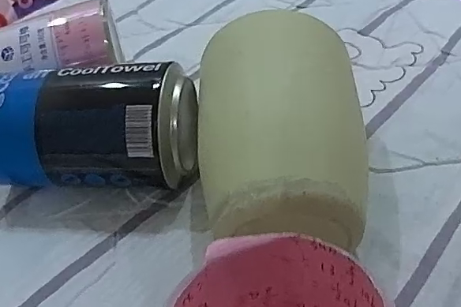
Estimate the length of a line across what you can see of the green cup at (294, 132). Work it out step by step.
Actual size ≈ 6.9 cm
Endpoints: (198, 132), (365, 132)
Size in the image = 365 - 198 = 167 px
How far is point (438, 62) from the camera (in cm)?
28.9
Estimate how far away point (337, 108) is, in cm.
18.8
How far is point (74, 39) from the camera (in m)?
0.273
